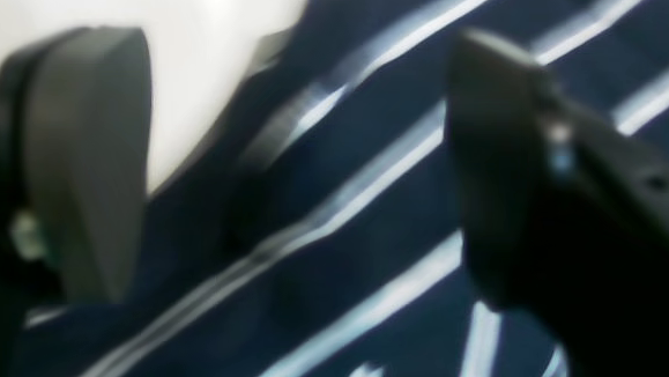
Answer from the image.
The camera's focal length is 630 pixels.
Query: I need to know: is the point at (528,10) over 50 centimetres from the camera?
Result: no
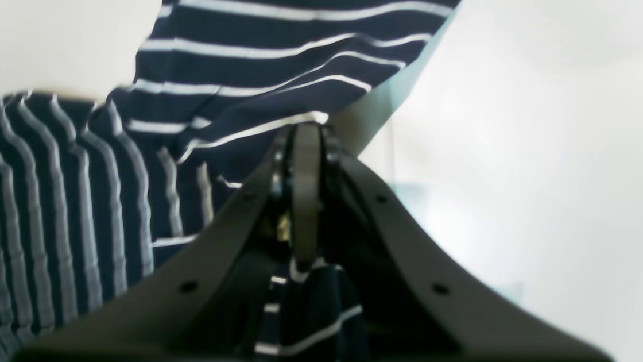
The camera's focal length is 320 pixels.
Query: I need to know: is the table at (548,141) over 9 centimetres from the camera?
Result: yes
